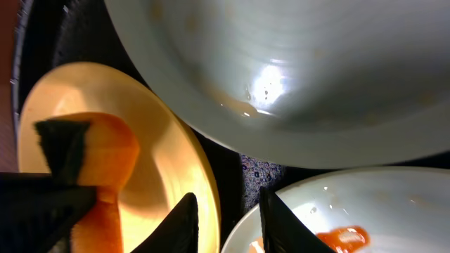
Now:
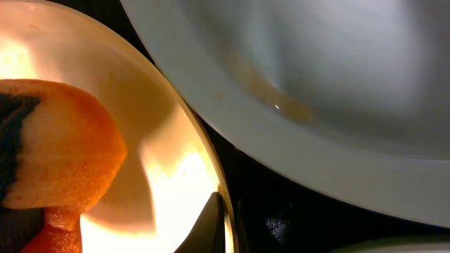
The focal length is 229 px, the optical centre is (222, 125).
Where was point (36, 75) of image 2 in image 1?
[86, 109]
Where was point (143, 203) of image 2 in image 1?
[158, 186]
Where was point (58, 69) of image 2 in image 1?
[98, 103]
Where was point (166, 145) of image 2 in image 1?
[167, 144]
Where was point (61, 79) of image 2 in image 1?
[101, 110]
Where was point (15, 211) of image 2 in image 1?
[82, 184]
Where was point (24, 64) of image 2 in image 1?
[79, 102]
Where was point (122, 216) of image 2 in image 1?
[145, 198]
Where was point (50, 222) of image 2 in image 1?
[100, 198]
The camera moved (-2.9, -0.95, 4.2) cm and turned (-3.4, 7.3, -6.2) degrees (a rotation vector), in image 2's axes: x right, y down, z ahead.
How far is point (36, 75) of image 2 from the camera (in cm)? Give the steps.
Same point in image 1: (86, 109)
Lens distortion: small
With the camera's turn undone = (86, 109) rotated by (3.4, -7.3, 6.2) degrees = (45, 75)
Parallax in x = 45 - 36 = 9 px, too small to triangulate
Depth by eye ≈ 10.8 cm
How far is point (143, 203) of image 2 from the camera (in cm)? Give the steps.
Same point in image 1: (158, 186)
Lens distortion: small
With the camera's turn undone = (158, 186) rotated by (3.4, -7.3, 6.2) degrees = (121, 165)
Parallax in y = 165 - 203 = -38 px
Pixels from centre = 165 - 125 = 40 px
Depth = (focal length × move down - pixels from centre × move ahead) / parallax = (229 × (-0.95) - 40 × 4.2) / (-38) = (-217.55 - 168) / (-38) = -385.55 / (-38) = 10.1 cm
